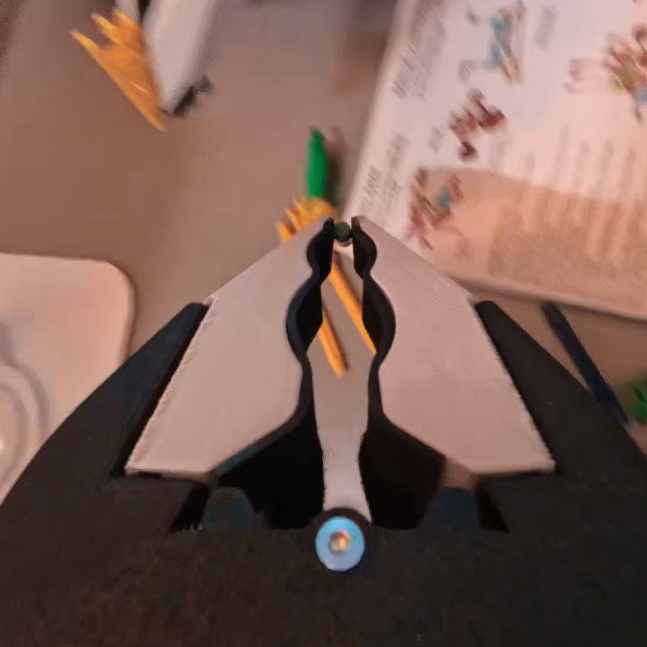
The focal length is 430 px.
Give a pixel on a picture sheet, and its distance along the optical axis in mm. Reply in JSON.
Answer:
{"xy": [560, 96], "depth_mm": 171}

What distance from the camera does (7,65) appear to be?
1.083 ft

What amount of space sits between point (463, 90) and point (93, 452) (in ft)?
0.67

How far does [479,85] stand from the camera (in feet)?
0.61

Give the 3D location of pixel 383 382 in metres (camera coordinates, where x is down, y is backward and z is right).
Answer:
(0.009, -0.078, 0.011)

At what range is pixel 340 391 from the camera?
0.22m

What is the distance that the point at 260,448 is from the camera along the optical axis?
7.0 centimetres

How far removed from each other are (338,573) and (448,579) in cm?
1.3

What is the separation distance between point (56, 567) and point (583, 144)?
0.681 ft

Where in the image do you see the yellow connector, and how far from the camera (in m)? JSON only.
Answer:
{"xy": [125, 63], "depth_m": 0.127}

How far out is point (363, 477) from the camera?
0.699 ft

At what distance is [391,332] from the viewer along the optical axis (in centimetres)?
9.6

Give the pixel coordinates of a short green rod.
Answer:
(341, 230)

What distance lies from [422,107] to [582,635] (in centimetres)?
20.7

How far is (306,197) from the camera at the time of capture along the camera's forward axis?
0.747 feet

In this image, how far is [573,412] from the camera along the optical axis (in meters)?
0.07

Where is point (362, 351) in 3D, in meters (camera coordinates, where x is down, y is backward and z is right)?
(0.012, -0.216, 0.021)
